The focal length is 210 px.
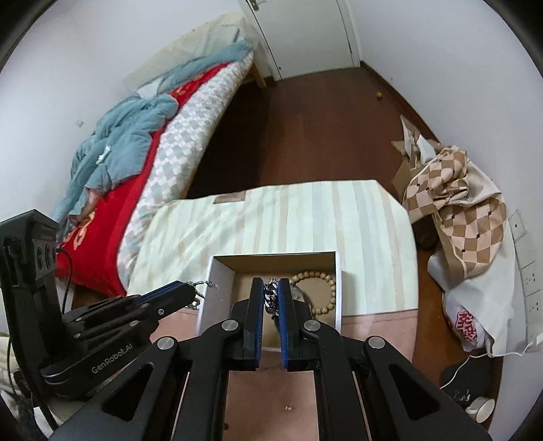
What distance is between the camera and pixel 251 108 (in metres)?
1.59

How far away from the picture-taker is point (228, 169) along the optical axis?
4.064 feet

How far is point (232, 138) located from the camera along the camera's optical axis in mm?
1412

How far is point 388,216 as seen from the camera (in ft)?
0.97

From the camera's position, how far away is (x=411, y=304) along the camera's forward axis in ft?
0.76

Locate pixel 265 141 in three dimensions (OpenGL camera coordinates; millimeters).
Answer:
(-29, 570, -1266)

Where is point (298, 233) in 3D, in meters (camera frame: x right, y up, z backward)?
(0.048, -0.006, -0.347)

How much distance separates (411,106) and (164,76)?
2.22 metres

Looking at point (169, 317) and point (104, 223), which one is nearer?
point (169, 317)

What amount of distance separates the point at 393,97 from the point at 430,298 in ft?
4.63

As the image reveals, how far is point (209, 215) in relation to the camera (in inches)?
17.00

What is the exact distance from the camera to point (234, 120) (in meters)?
1.56

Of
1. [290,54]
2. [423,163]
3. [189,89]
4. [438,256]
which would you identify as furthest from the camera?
[290,54]

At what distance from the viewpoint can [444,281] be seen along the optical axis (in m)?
0.49

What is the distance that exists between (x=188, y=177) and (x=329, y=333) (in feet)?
2.19

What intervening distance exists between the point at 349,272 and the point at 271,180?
86.2 centimetres

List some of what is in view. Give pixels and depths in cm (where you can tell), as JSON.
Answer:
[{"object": "bed", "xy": [136, 146], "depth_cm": 61.2}, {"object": "open white cardboard box", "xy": [210, 292], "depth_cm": 27.9}, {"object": "thick silver link chain", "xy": [270, 297]}, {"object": "small earring", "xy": [288, 408], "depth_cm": 21.4}, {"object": "wooden bead bracelet", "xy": [322, 282]}]

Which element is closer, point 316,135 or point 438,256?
point 438,256
